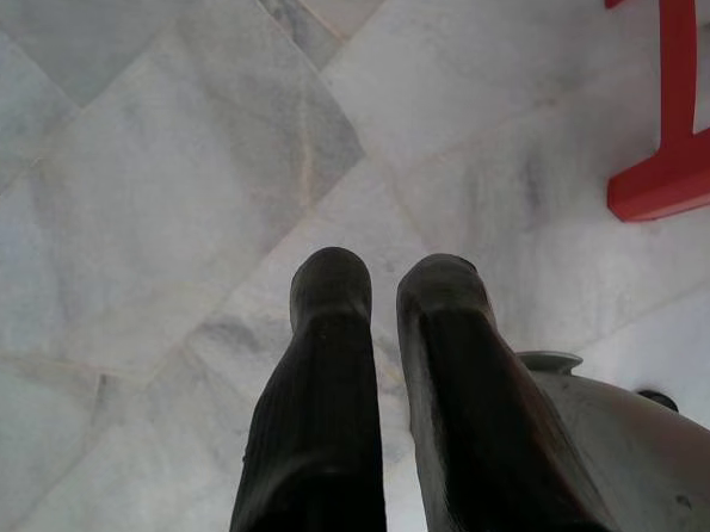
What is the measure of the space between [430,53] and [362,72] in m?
0.097

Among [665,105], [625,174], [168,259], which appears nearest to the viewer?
[665,105]

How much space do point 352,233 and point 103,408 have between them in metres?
0.428

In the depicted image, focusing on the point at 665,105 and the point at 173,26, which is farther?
the point at 173,26

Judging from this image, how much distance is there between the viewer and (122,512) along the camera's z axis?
26.56 inches

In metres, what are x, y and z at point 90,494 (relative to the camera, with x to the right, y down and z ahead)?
(-0.373, 0.322, 0.676)

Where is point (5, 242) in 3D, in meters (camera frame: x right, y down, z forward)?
(-0.502, -0.033, 0.684)

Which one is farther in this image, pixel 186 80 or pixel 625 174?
pixel 186 80

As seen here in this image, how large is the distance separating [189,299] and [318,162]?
0.859 feet

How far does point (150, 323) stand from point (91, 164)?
0.244m

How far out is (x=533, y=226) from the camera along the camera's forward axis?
65.7 centimetres

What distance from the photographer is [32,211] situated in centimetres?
68.4

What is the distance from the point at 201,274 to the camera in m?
0.674

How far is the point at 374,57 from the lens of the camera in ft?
2.189

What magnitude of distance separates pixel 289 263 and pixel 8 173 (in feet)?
1.404

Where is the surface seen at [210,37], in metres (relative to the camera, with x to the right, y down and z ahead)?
(-0.204, -0.323, 0.675)

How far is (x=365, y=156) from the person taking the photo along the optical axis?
2.182ft

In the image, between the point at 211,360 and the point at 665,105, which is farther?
the point at 211,360

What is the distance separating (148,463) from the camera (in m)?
0.674

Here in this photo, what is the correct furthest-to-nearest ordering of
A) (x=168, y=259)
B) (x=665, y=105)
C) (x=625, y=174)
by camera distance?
(x=168, y=259)
(x=625, y=174)
(x=665, y=105)

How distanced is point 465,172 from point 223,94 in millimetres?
353

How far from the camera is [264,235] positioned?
0.670m

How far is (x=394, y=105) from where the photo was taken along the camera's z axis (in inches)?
26.19
